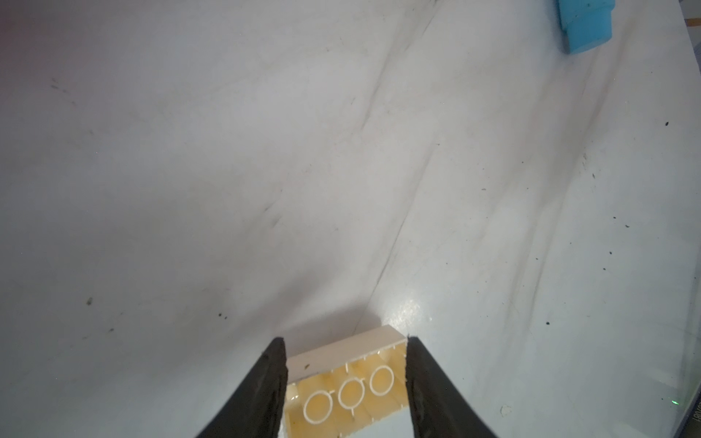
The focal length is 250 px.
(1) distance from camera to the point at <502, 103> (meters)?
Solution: 0.183 m
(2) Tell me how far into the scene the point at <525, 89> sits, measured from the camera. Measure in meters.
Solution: 0.192 m
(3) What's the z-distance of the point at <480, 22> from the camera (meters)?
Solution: 0.179 m
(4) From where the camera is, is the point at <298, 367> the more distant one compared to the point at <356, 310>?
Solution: no
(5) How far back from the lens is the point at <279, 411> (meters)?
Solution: 0.086 m
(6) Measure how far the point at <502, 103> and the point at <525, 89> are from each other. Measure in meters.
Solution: 0.029 m
